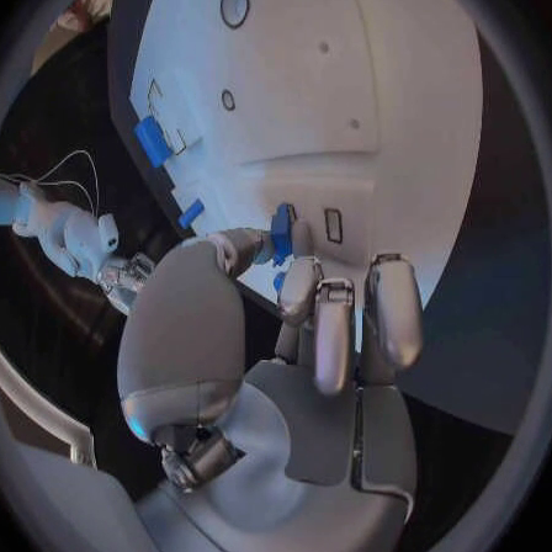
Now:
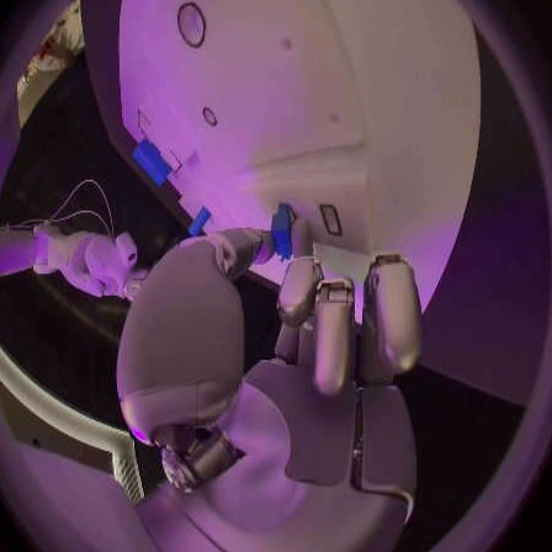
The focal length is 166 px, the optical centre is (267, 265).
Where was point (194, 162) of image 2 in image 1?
[197, 148]
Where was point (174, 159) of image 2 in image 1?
[179, 140]
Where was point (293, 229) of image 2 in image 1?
[294, 230]
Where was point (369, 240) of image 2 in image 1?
[367, 252]
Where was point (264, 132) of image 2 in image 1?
[282, 125]
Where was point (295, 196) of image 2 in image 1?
[299, 197]
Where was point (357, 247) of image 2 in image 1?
[355, 257]
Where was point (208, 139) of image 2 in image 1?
[220, 125]
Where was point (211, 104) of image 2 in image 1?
[233, 87]
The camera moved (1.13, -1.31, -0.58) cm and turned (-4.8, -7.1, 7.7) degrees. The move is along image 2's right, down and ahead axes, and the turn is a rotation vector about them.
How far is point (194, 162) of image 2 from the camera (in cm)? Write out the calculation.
Match in image 1: (197, 148)
Lens distortion: too large to triangulate
Estimated depth: about 17.2 cm
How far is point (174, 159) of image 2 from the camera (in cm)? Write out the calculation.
Match in image 1: (179, 140)
Lens distortion: too large to triangulate
Estimated depth: about 14.5 cm
